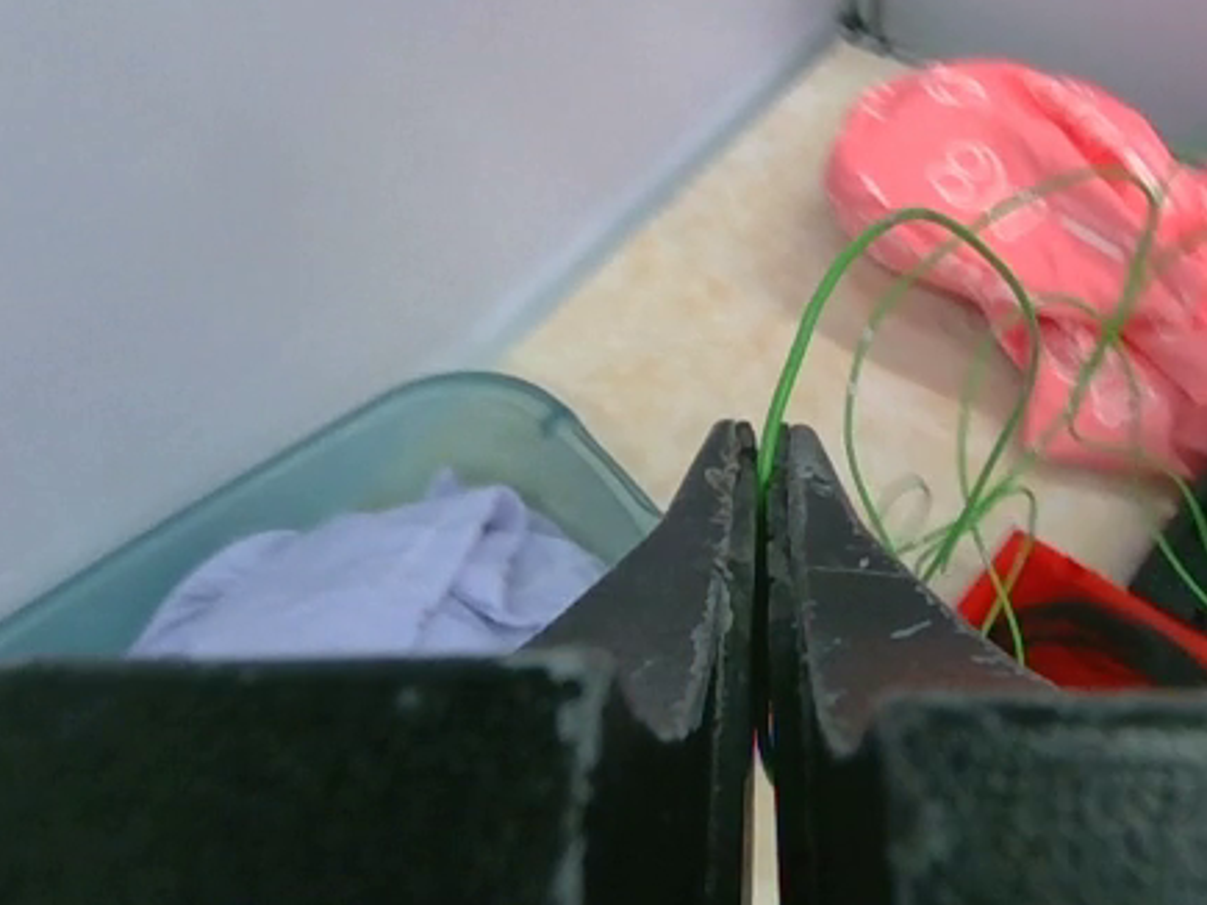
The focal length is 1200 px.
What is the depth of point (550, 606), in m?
0.607
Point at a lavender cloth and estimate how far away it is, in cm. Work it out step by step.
Position in the image: (439, 576)
Opposite edges: (196, 570), (595, 560)
Span in the image = sqrt((595 - 196)^2 + (570 - 560)^2) = 399 px
Physical span ≈ 20.5 cm
Depth = focal length * physical span / span in the image = 1200 * 20.5 / 399 = 61.7 cm
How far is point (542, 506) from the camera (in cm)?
66.0
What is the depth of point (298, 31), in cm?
60.2
